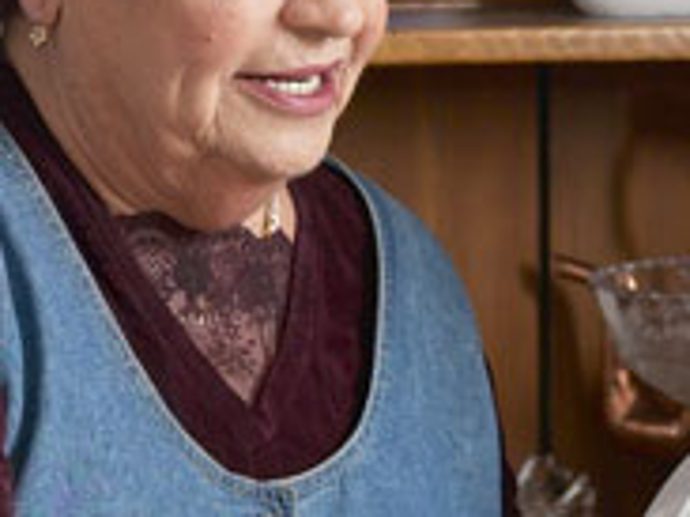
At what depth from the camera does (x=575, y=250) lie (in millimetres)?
2925

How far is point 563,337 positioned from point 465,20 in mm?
439

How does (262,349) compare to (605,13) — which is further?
(605,13)

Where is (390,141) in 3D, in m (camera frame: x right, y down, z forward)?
(0.04, -0.11, 2.90)

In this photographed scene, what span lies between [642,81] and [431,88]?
206 millimetres

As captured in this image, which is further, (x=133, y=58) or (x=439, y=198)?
(x=439, y=198)

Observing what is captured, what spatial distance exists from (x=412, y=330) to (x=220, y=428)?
0.21 m

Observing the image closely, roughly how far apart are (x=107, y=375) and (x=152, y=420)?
40 millimetres

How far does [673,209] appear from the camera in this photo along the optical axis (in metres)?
2.92

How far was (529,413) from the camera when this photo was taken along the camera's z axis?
2950 millimetres

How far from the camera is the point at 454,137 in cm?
291

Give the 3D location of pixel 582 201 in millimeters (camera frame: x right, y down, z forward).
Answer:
(233, -56, 2922)

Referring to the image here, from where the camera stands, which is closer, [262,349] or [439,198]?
[262,349]

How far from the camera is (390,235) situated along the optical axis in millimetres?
2104

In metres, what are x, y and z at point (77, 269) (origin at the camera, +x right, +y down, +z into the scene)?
(-0.17, 0.01, 1.89)

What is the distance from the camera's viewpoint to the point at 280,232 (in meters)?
2.05

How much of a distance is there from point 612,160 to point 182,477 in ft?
3.72

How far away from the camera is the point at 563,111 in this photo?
291cm

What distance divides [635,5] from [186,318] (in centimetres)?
78

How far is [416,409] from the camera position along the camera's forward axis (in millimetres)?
2021

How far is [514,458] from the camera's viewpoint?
293 cm
